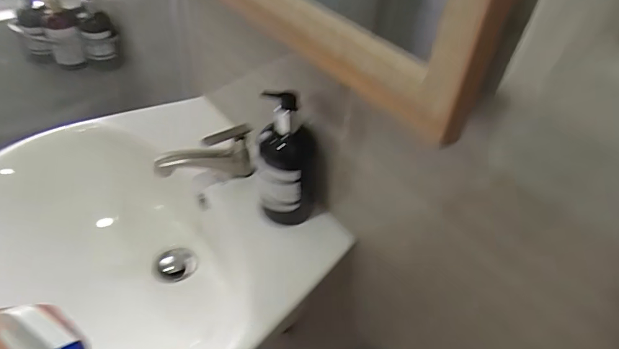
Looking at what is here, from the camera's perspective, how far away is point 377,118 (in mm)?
467

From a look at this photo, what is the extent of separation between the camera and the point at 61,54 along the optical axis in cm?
101.9

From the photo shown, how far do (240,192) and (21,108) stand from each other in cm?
81.4

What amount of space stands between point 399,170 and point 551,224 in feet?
0.532

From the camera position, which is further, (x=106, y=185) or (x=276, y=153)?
(x=106, y=185)

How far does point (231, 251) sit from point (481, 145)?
0.367 m

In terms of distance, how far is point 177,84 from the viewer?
102.6cm

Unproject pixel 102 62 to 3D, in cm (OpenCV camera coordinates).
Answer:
(-49.3, -26.6, 101.5)

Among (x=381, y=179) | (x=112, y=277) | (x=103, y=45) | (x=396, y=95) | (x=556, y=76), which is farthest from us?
(x=103, y=45)

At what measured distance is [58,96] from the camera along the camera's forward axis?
1075 mm

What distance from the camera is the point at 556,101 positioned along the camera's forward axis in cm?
10.6

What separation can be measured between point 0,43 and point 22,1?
4.35 inches

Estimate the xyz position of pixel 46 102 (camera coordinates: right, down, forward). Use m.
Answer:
(-0.668, -0.182, 1.085)

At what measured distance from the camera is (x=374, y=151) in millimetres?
483

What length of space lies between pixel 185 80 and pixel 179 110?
1.050 feet

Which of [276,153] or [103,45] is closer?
[276,153]

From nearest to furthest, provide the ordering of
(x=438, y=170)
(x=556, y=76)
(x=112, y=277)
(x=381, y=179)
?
(x=556, y=76) → (x=438, y=170) → (x=381, y=179) → (x=112, y=277)

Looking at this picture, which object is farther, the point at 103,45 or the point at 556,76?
the point at 103,45

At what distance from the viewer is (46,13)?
101.1cm

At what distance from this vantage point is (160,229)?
692 millimetres

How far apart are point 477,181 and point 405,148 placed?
0.263 ft

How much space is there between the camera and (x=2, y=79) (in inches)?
41.60

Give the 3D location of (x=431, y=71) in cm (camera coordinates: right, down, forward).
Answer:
(9.5, -8.0, 33.1)
